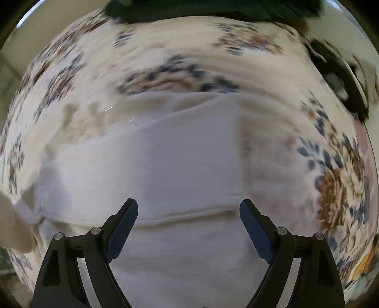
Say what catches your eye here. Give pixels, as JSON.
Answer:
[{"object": "floral bedspread", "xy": [165, 71]}, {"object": "white fleecy garment", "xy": [165, 165]}]

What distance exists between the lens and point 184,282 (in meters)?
0.126

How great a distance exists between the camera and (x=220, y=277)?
0.410 ft
